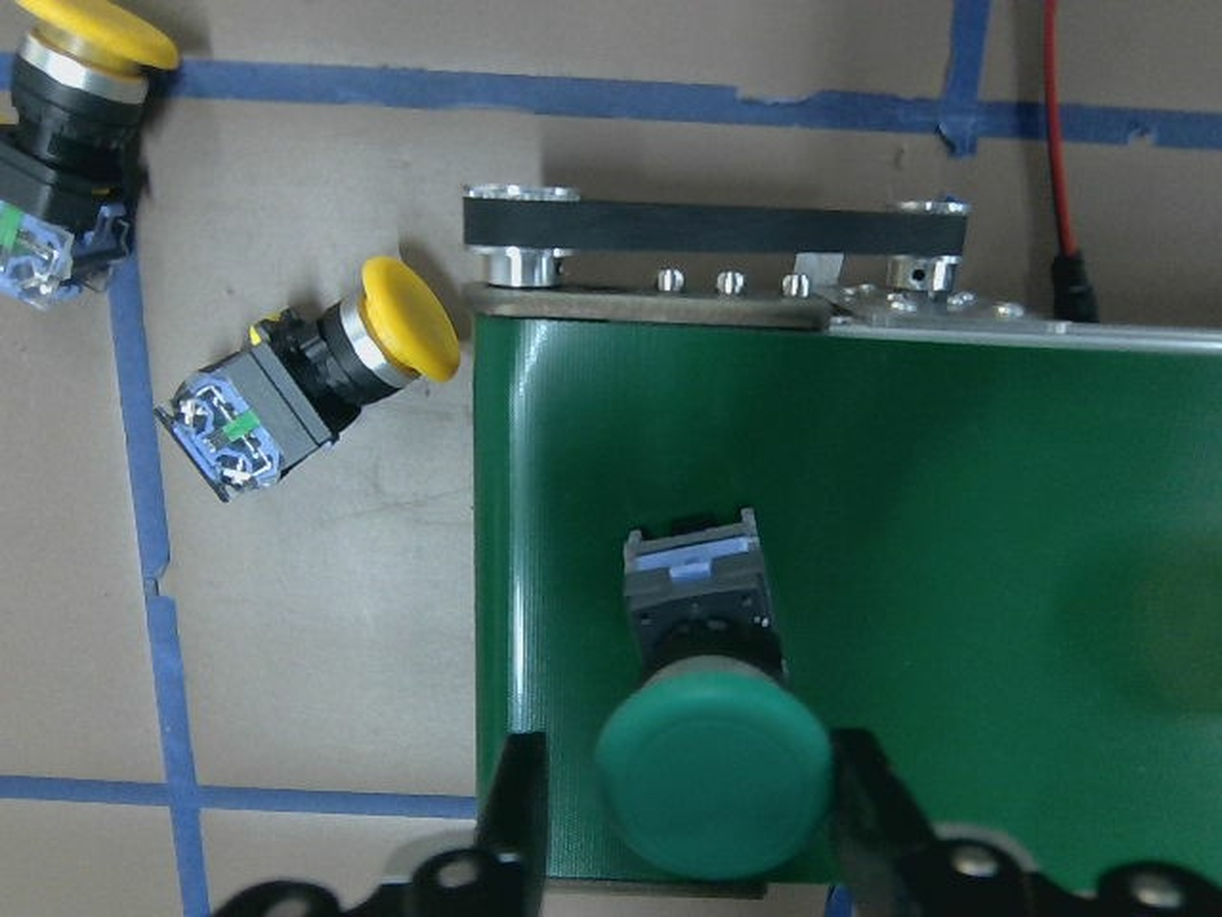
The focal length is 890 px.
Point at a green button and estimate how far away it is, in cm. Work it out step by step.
Pixel: (711, 759)
Endpoints: (600, 775), (831, 775)
Apparent size = 831 − 600 = 231 px
Actual size ≈ 3.8 cm
Depth = focal length × actual size ÷ apparent size = 890 × 3.8 ÷ 231 = 14.6 cm
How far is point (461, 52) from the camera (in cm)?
24.3
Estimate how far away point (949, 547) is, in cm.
20.9
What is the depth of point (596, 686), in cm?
22.0
